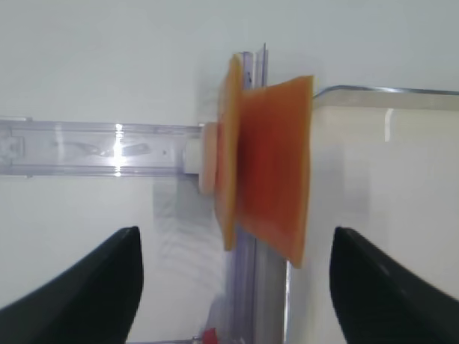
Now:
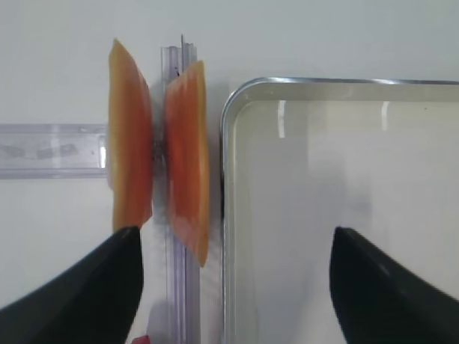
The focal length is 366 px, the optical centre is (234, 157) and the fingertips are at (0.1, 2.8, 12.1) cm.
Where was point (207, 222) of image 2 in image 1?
[304, 227]
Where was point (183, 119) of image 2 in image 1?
[279, 127]
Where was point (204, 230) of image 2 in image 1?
[301, 234]
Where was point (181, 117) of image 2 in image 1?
[273, 124]
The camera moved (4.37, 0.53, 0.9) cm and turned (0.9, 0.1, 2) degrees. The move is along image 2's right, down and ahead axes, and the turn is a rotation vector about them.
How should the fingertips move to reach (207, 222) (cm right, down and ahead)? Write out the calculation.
Same point in image 1: (304, 227)
Lens distortion: small
Corrected for the turn = (304, 227) rotated by (-0.9, -0.1, -2) degrees = (306, 230)
Disparity in x = 306 − 207 = 99 px
Pixels from centre = 306 − 234 = 72 px
Depth = (focal length × move right − pixels from centre × move ahead) ÷ disparity = (366 × 4.37 − 72 × 0.9) ÷ 99 = (1599.42 − 64.8) ÷ 99 = 1534.62 ÷ 99 = 15.5 cm
Right of the camera = (x − centre x) × depth ÷ focal length = (207 − 234) × 15.5 ÷ 366 = -1.1 cm
Down from the camera = (y − centre y) × depth ÷ focal length = (222 − 157) × 15.5 ÷ 366 = 2.8 cm
Offset = (right, down, depth) − fingertips = (-1.1, 2.8, 15.5) − (0.1, 2.8, 12.1) = (-1.2, 0.0, 3.4) cm
Is that point where the fingertips would close? no
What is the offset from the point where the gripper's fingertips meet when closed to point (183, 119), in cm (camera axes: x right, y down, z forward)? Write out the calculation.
Same point in image 1: (279, 127)
Lens distortion: small
Corrected for the turn = (279, 127) rotated by (-0.9, -0.1, -2) degrees = (277, 131)
Disparity in x = 277 − 183 = 94 px
Pixels from centre = 277 − 234 = 43 px
Depth = (focal length × move right − pixels from centre × move ahead) ÷ disparity = (366 × 4.37 − 43 × 0.9) ÷ 94 = (1599.42 − 38.7) ÷ 94 = 1560.72 ÷ 94 = 16.6 cm
Right of the camera = (x − centre x) × depth ÷ focal length = (183 − 234) × 16.6 ÷ 366 = -2.3 cm
Down from the camera = (y − centre y) × depth ÷ focal length = (119 − 157) × 16.6 ÷ 366 = -1.7 cm
Offset = (right, down, depth) − fingertips = (-2.3, -1.7, 16.6) − (0.1, 2.8, 12.1) = (-2.4, -4.5, 4.5) cm
Is that point where the fingertips would close? no
